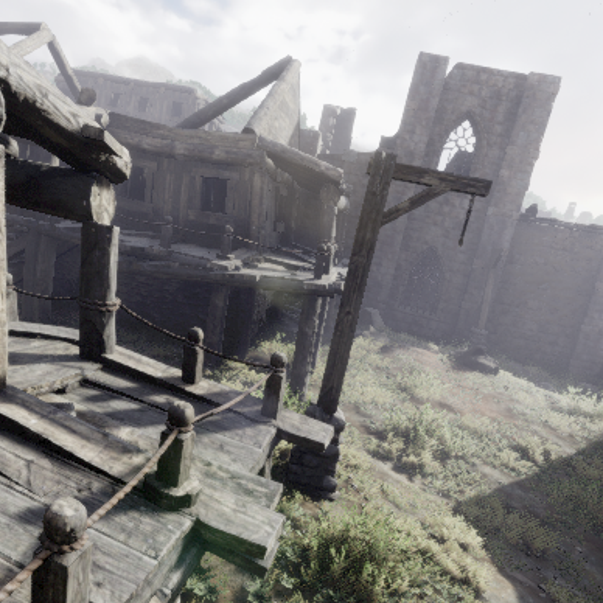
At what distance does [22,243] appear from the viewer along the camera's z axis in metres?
12.1

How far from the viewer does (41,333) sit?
6.58m

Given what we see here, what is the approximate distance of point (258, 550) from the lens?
352cm

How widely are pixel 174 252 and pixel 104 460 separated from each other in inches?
325

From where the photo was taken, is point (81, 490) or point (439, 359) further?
point (439, 359)

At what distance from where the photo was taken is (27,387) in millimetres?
4786

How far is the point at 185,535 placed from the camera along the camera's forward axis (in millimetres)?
3547

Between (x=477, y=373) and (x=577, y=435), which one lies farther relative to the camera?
(x=477, y=373)

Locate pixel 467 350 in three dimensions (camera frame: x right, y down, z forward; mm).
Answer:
(5626, 1739, 17481)

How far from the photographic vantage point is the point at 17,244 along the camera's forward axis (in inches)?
478

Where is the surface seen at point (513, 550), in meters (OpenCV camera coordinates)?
(3.31, 3.94, 7.81)

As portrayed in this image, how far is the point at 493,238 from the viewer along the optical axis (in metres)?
23.4

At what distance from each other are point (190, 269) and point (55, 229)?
3.38 meters

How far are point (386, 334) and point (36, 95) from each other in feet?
50.4

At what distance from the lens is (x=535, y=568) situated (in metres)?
7.46

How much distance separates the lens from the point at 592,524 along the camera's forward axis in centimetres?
929

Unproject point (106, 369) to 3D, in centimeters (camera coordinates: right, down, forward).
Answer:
(-250, 87, 614)

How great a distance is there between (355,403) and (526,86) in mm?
17486

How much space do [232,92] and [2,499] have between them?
15.7 metres

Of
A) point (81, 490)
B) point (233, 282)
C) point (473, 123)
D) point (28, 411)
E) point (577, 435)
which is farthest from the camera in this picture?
point (473, 123)

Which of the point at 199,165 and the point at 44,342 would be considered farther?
the point at 199,165

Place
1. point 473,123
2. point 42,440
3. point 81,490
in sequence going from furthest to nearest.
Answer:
point 473,123 > point 42,440 > point 81,490

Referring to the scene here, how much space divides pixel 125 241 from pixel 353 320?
715 cm
